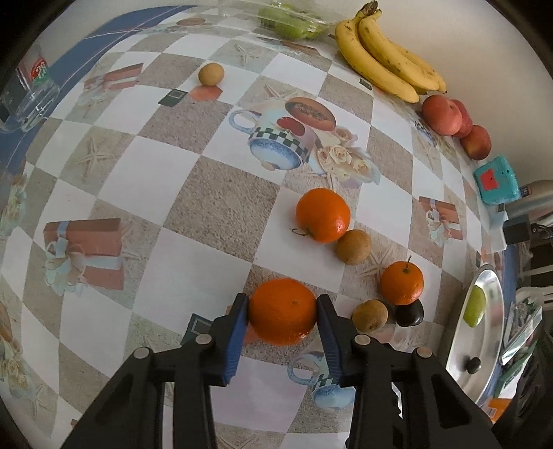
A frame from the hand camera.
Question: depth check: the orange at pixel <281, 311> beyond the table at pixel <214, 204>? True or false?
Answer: False

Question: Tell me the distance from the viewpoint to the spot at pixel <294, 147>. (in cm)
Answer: 16.1 centimetres

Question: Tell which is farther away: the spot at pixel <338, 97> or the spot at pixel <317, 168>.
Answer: The spot at pixel <338, 97>

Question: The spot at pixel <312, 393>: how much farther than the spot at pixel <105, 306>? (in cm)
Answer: 2.4 centimetres

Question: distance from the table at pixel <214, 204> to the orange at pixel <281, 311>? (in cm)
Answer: 8.2 centimetres

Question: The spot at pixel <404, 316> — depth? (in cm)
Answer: 14.3 centimetres

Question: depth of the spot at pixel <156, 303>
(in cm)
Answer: 11.5 centimetres

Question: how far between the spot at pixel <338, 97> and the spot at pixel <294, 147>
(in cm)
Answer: 10.3 centimetres

